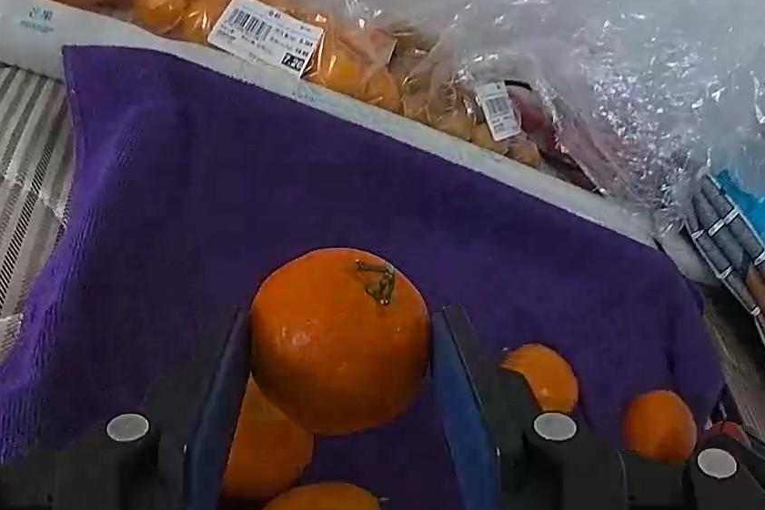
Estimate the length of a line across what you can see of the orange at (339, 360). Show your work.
Physical size ≈ 4.1 cm
Edges: (339, 248), (339, 434)
Size in pixels = 434 − 248 = 186 px
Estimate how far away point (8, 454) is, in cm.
9.5
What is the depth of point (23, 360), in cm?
11.6
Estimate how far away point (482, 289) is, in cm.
26.1
